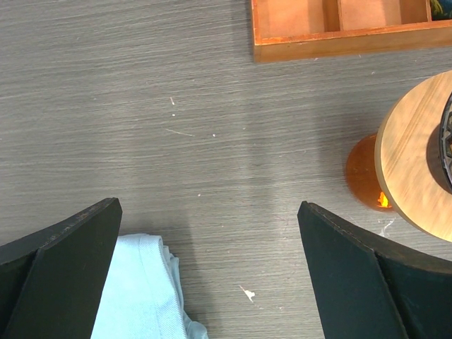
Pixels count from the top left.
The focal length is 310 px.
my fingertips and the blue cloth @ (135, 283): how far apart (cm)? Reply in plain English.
Right now, the blue cloth @ (135, 283) is 19.7 centimeters from the gripper tips.
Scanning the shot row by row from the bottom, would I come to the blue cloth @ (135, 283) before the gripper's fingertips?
Yes.
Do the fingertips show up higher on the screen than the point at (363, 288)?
Yes.
